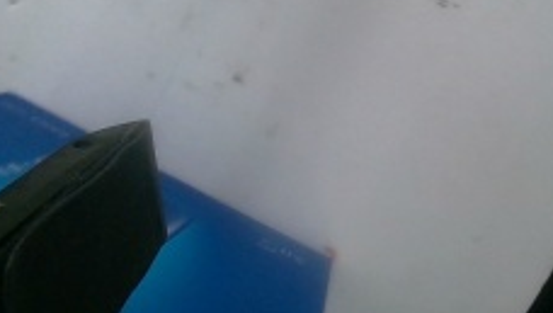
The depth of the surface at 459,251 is 36.2 cm.
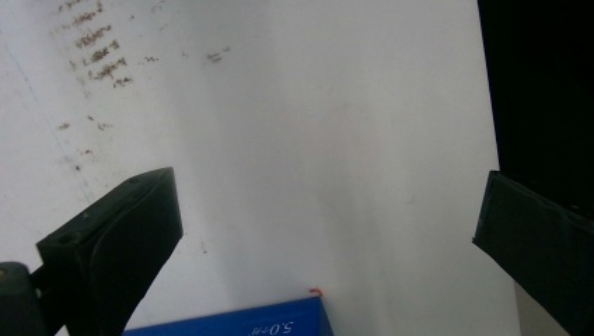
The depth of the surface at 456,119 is 19.8 cm.
